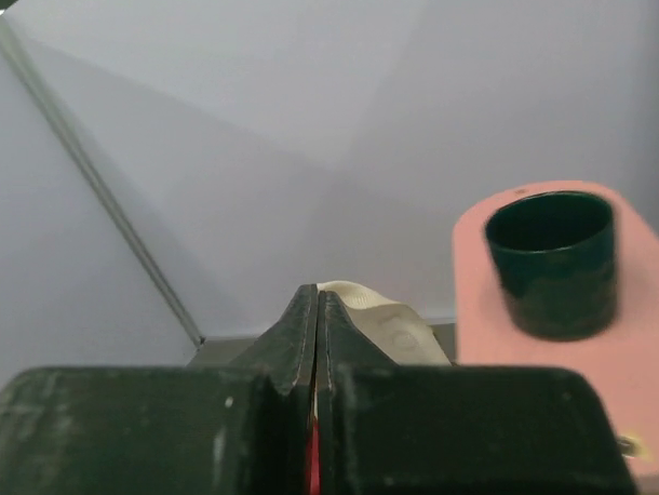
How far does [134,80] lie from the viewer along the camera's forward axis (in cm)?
87.8

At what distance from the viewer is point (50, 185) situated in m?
0.977

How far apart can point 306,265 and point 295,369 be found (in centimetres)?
93.4

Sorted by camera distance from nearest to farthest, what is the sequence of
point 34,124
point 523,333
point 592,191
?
point 523,333 < point 592,191 < point 34,124

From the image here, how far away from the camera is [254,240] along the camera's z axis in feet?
3.354

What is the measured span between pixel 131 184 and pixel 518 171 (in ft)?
2.908

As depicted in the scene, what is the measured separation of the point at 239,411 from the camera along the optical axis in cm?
3.5

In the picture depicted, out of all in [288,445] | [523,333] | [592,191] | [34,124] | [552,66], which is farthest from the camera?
[34,124]

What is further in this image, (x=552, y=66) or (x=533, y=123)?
(x=533, y=123)

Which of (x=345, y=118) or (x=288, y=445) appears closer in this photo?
(x=288, y=445)

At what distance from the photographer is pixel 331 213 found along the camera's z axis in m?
0.910

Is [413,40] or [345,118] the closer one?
[413,40]

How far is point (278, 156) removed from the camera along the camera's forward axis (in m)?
0.874

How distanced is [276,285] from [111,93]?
1.893 feet

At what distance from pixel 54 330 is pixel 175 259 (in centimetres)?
33.0

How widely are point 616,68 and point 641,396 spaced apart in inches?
21.93

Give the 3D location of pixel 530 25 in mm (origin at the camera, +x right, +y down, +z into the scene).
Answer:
(294, -325, 617)

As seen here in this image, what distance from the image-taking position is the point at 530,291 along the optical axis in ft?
0.973

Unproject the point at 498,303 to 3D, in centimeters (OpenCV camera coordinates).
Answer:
(14.5, 4.8, 36.3)

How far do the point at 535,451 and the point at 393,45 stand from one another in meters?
0.747

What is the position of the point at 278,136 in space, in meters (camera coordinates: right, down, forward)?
(-0.103, -0.223, 0.849)

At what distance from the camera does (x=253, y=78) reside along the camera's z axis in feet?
2.608

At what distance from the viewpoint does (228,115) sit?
855mm
